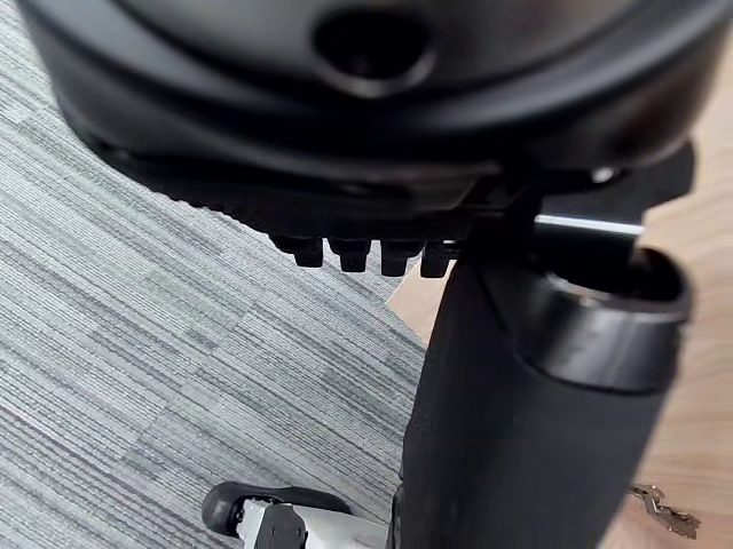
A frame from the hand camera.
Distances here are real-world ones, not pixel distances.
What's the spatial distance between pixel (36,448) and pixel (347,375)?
40.2cm

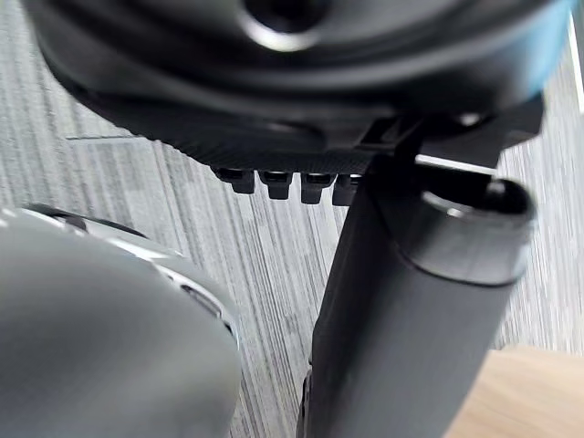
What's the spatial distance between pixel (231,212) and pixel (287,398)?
49.5cm

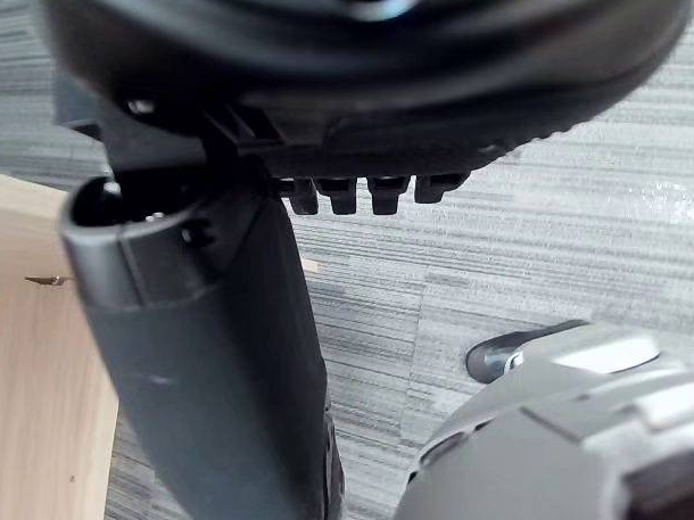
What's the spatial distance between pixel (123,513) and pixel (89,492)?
9.4cm

